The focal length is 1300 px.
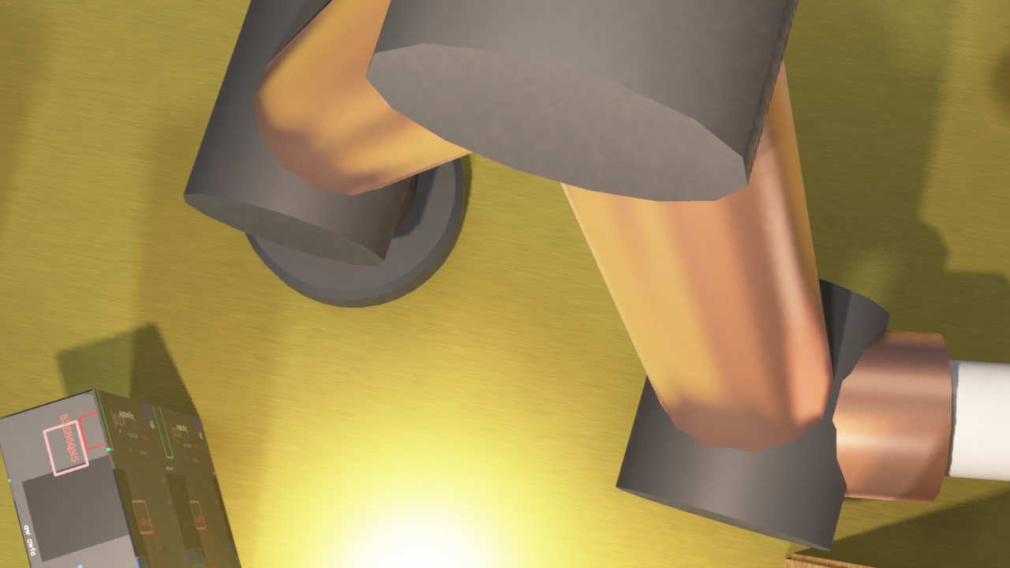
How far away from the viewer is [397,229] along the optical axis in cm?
64.7

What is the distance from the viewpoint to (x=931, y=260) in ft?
2.231

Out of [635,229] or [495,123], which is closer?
[495,123]

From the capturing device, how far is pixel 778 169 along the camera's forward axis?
13.48 inches

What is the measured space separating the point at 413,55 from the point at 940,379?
29.7 centimetres

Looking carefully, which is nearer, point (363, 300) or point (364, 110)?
point (364, 110)

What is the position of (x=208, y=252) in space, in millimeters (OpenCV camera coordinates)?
(-155, -17, 682)

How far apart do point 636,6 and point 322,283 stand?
1.366 ft

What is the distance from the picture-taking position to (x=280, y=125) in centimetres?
47.5

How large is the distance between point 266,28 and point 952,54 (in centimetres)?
38.1

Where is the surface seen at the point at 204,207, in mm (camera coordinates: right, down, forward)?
(-125, -32, 542)

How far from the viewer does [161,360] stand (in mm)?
673

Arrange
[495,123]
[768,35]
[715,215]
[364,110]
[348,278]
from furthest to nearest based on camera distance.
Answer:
[348,278] > [364,110] > [715,215] > [495,123] > [768,35]

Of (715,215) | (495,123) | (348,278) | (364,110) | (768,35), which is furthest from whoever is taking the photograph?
(348,278)

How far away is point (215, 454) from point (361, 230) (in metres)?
0.204

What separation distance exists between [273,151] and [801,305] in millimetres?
213

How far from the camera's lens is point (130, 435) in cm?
52.7

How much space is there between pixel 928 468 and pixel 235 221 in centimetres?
29.7

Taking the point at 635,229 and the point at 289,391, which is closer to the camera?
the point at 635,229

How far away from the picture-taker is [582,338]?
67.4cm

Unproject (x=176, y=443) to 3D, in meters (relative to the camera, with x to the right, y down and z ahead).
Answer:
(-0.151, 0.073, 0.599)

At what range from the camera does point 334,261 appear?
645 mm

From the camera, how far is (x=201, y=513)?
60.6cm
